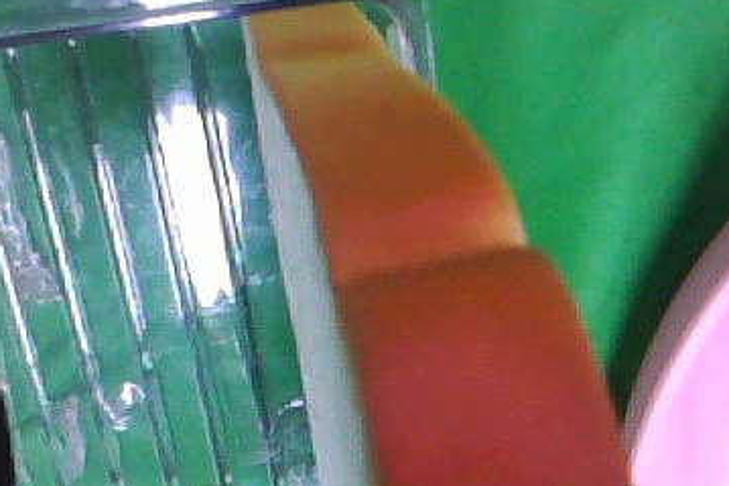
[request] fingertips—the slice seen at <441, 389> distance?
[reply] It's 1.9 inches.
